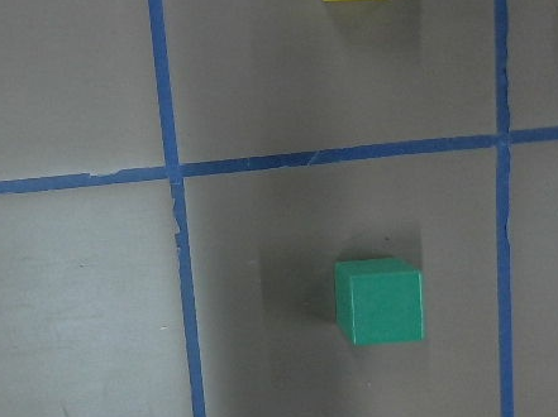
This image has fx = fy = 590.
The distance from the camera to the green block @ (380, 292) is 0.396 m.
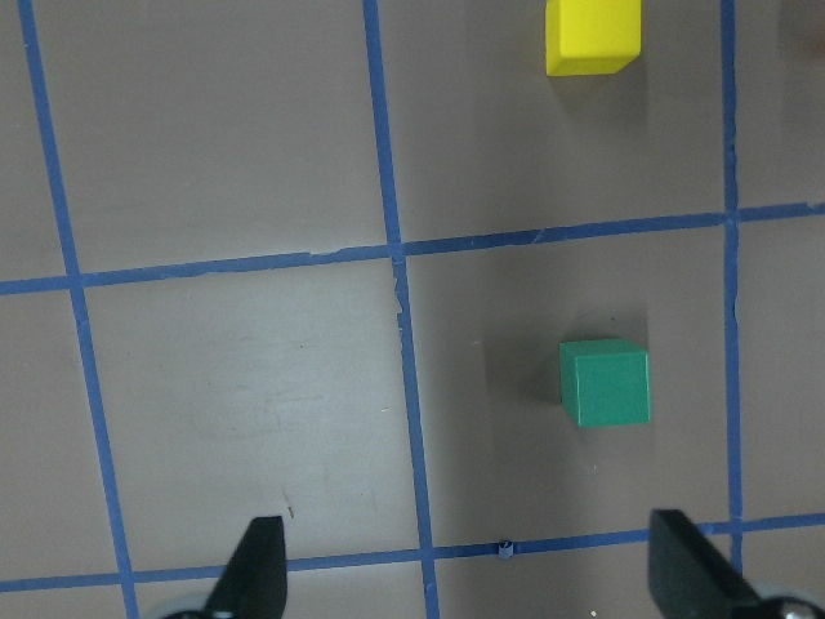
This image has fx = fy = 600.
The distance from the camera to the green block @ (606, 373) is 0.396 m.
